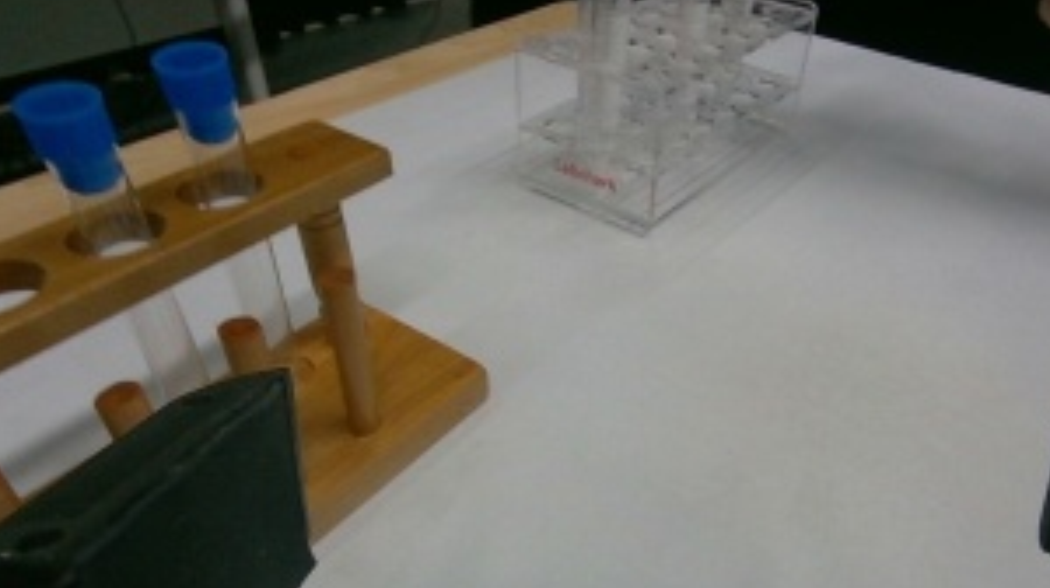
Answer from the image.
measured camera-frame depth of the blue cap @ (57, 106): 16 centimeters
